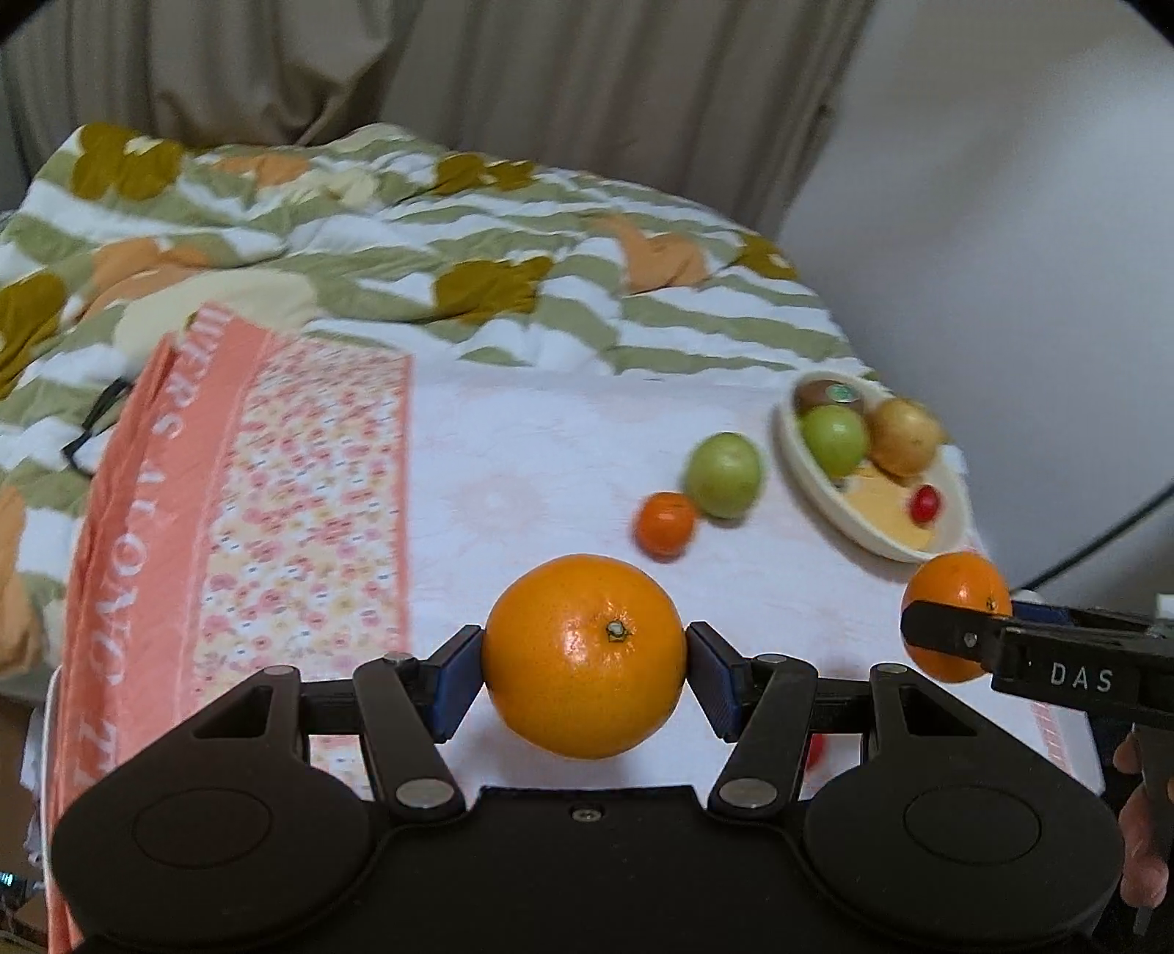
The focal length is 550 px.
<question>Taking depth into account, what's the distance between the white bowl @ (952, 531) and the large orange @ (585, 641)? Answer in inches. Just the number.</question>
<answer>15.7</answer>
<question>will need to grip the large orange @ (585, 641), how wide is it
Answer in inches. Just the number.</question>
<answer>2.1</answer>
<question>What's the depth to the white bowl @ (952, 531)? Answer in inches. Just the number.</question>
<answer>15.2</answer>
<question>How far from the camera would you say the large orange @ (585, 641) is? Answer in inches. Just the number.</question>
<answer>5.1</answer>
